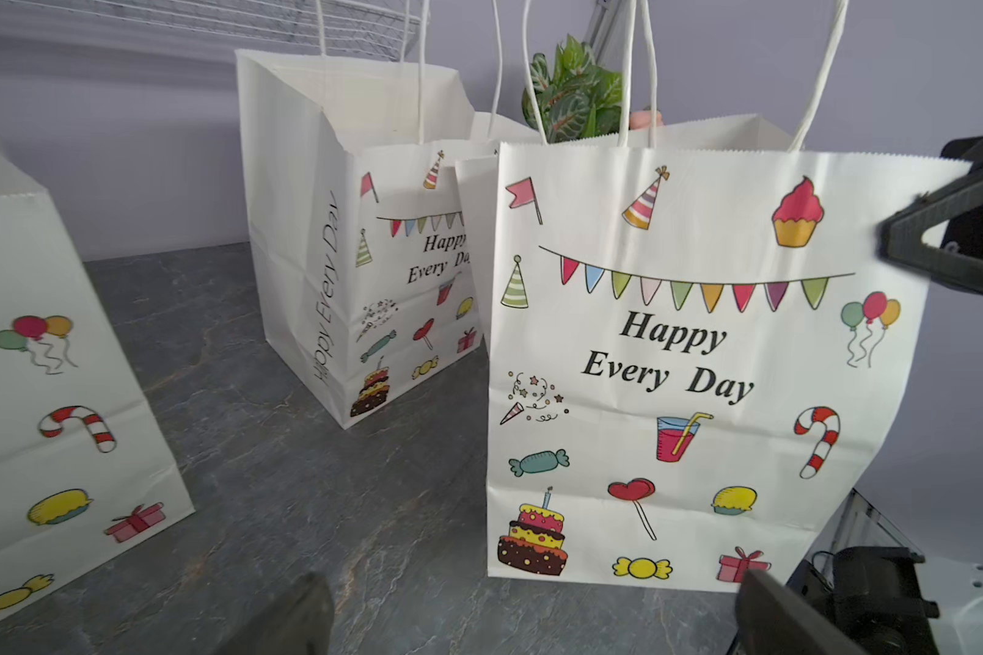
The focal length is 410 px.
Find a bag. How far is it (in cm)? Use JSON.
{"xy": [697, 364], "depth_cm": 19.9}
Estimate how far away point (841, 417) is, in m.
0.20
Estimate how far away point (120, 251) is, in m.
0.48
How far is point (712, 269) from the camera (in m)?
0.18
